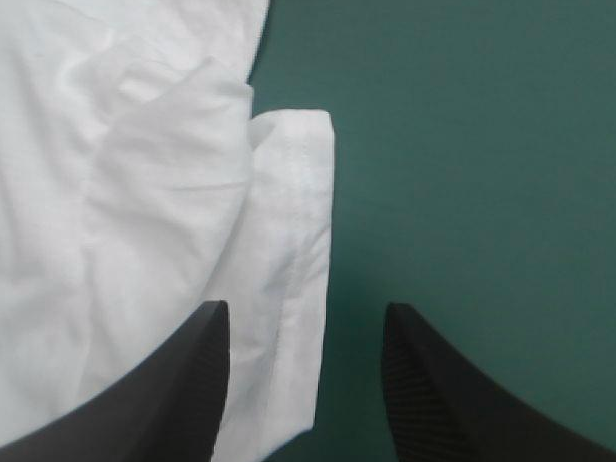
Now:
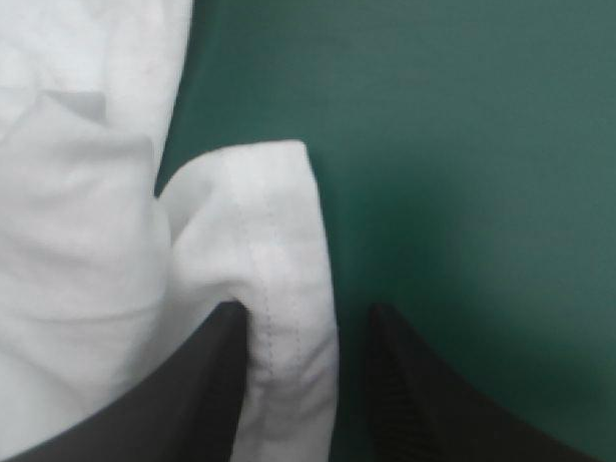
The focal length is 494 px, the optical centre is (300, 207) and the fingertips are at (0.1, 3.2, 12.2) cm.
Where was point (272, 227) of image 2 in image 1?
[305, 156]
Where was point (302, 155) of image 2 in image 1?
[327, 119]
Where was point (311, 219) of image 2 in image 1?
[327, 154]
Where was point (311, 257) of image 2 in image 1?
[324, 176]
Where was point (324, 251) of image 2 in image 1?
[332, 173]
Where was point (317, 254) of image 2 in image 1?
[328, 175]
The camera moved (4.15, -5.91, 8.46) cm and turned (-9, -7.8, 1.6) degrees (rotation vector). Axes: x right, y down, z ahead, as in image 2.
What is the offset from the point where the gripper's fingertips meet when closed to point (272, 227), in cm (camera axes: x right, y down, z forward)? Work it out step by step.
Same point in image 1: (305, 156)
Lens distortion: small
Without the rotation = (305, 156) rotated by (9, 7.8, -1.6) degrees = (371, 73)
Disparity in y = 73 - 227 = -154 px
Pixels from centre = 73 - 207 = -134 px
Depth = (focal length · move down - pixels from centre · move ahead) / disparity = (494 · (-5.91) - (-134) · 8.46) / (-154) = (-2919.54 - (-1133.64)) / (-154) = -1785.9 / (-154) = 11.6 cm
Right of the camera = (x - centre x) · depth / focal length = (272 - 300) · 11.6 / 494 = -0.7 cm
Down from the camera = (y - centre y) · depth / focal length = (227 - 207) · 11.6 / 494 = 0.5 cm
Offset = (right, down, depth) - fingertips = (-0.7, 0.5, 11.6) - (0.1, 3.2, 12.2) = (-0.8, -2.7, -0.6) cm
Is that point where the fingertips would close? no
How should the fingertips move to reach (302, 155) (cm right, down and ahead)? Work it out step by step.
Same point in image 1: (327, 119)
Lens distortion: small
Without the rotation = (327, 119) rotated by (9, 7.8, -1.6) degrees = (394, 32)
Disparity in y = 32 - 155 = -123 px
Pixels from centre = 32 - 207 = -175 px
Depth = (focal length · move down - pixels from centre · move ahead) / disparity = (494 · (-5.91) - (-175) · 8.46) / (-123) = (-2919.54 - (-1480.5)) / (-123) = -1439.04 / (-123) = 11.7 cm
Right of the camera = (x - centre x) · depth / focal length = (302 - 300) · 11.7 / 494 = 0.0 cm
Down from the camera = (y - centre y) · depth / focal length = (155 - 207) · 11.7 / 494 = -1.2 cm
Offset = (right, down, depth) - fingertips = (0.0, -1.2, 11.7) - (0.1, 3.2, 12.2) = (-0.1, -4.4, -0.5) cm
Is that point where the fingertips would close? no
